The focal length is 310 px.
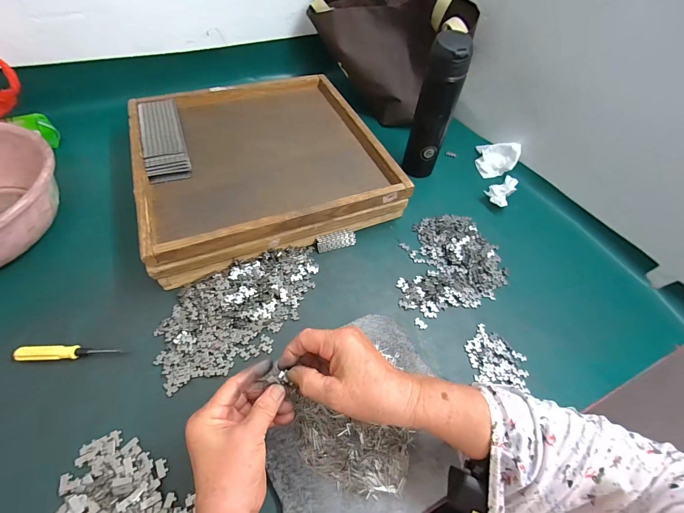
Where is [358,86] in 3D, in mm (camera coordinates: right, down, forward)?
(39, -390, 706)

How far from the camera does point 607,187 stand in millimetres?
533

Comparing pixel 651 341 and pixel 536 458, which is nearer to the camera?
pixel 536 458

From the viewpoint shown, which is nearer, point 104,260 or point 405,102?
point 104,260

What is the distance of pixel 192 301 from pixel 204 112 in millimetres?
381

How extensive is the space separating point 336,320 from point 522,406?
0.237 m

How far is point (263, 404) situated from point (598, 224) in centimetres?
58.6

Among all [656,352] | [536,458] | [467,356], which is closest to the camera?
[536,458]

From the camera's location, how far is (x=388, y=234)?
0.534m

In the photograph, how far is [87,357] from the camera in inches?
15.03

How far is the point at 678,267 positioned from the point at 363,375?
0.521 meters

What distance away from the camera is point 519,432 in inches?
9.75

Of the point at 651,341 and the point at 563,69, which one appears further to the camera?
the point at 563,69

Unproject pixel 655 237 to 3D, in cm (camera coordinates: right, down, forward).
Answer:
(48.6, -2.9, 47.7)

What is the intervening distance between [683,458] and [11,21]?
109.1cm

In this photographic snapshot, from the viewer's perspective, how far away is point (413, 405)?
10.39 inches

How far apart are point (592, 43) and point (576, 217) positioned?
26.7 centimetres

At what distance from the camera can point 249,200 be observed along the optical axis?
0.484m

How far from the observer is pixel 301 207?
458 millimetres

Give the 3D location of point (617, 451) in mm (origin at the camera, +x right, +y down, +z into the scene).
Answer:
(213, 151, 238)

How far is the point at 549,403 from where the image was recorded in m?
0.274

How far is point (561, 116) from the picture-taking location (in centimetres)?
57.3

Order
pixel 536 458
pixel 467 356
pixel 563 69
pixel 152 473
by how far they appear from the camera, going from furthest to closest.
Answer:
1. pixel 563 69
2. pixel 467 356
3. pixel 152 473
4. pixel 536 458
